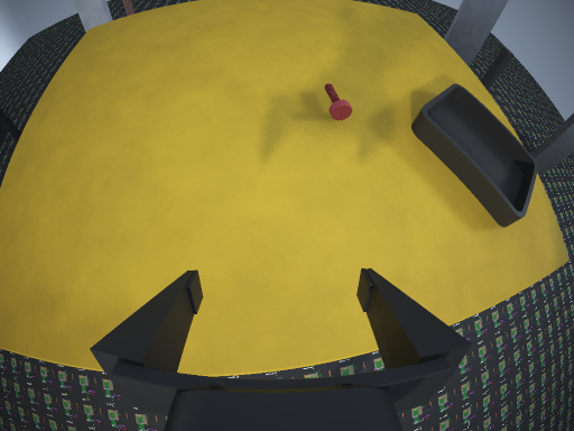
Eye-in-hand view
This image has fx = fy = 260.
(1) Should the end effector go left or right so it's aligned with the tray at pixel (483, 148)? Tell me briefly.
Solution: Should be right.
(2) Which direction and how far sideways to align the fingertips with the bolt? Tell me briefly.
Solution: 6.3cm to the right, roughly.
(3) how far from the spot at pixel (341, 191) are the gripper tips right now
Tell me briefly.
Solution: The fingertips are 13.2cm from the spot at pixel (341, 191).
(4) What's the left/right, up/down, in/out move that gets the jaws onto the spot at pixel (420, 155)? Reply in plain English.
Solution: 16.0cm to the right, 4.8cm up and 15.7cm forward to reach the spot at pixel (420, 155).
(5) For the fingertips to meet the spot at pixel (290, 200), what sideways, vertical and forward/back shift is required? Tell me briefly.
Solution: Go 1.0cm to the right, 1.0cm up and 10.9cm forward.
(6) Along the hand's up/down axis, how far is the bolt from the gripper's pointing line? Tell me briefly.
Solution: Offset is 9.3cm up.
